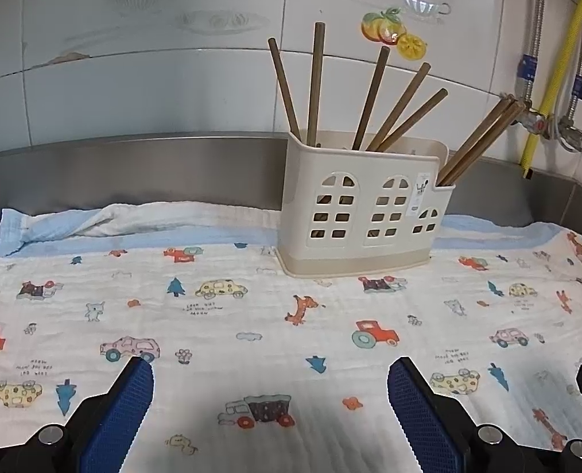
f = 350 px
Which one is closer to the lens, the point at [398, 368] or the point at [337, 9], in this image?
The point at [398, 368]
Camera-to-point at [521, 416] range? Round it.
23 centimetres
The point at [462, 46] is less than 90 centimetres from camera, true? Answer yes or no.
Yes
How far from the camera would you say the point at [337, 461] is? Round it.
20 centimetres
